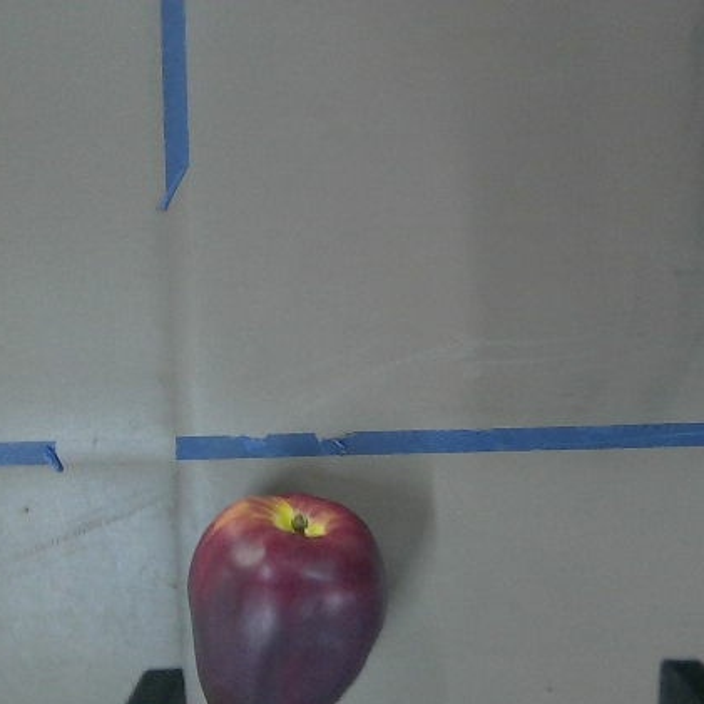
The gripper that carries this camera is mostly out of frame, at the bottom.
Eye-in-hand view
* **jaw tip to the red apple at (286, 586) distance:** 12.3 cm.
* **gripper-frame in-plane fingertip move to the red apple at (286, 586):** 3.8 cm left and 2.1 cm down.
